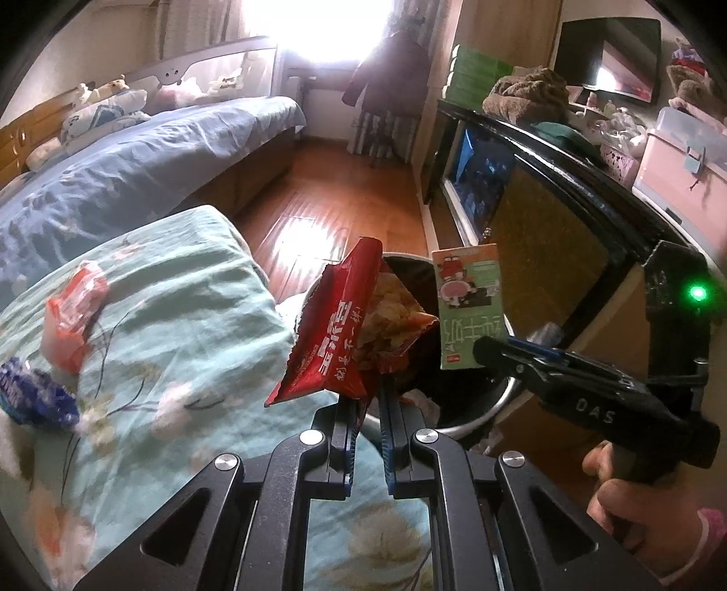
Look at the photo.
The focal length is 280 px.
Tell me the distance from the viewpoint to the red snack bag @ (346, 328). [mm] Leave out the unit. 102
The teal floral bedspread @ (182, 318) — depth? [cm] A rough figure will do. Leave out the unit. 19
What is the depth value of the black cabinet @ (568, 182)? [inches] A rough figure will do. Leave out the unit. 12
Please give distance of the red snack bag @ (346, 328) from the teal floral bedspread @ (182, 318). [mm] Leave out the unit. 163
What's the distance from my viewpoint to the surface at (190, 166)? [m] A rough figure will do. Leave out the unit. 0.62
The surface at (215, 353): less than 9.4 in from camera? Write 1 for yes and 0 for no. 1
